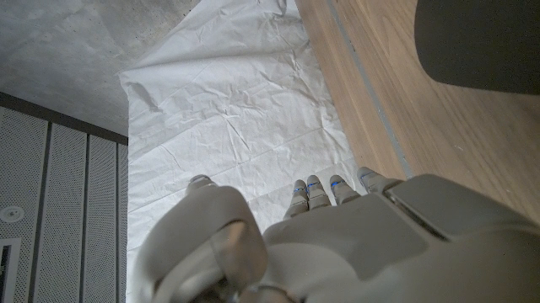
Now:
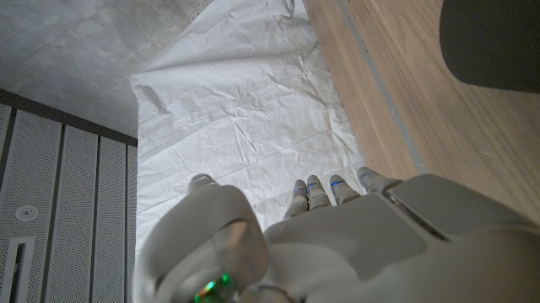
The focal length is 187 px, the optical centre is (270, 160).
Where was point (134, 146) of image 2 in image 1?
[125, 144]
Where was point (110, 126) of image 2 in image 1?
[99, 124]
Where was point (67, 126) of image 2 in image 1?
[54, 124]
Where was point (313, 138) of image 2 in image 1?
[305, 136]
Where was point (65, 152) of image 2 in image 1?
[52, 151]
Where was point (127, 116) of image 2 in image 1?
[117, 114]
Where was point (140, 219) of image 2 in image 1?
[131, 218]
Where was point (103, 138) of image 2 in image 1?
[92, 136]
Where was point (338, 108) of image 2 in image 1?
[329, 106]
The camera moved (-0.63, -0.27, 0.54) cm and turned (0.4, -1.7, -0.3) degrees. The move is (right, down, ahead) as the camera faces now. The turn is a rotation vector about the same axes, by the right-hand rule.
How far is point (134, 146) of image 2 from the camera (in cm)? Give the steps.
Match in image 1: (125, 144)
Lens distortion: small
With the camera's turn undone = (125, 144) rotated by (-0.4, 1.7, 0.3) degrees = (134, 145)
Disparity in y = 145 - 146 = -1 px, too small to triangulate
Depth by eye ~ 158.8 cm
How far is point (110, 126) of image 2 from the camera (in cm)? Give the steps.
Match in image 1: (99, 124)
Lens distortion: small
With the camera's turn undone = (99, 124) rotated by (-0.4, 1.7, 0.3) degrees = (109, 125)
Disparity in x = 109 - 110 = -1 px, too small to triangulate
Depth by eye ~ 142.3 cm
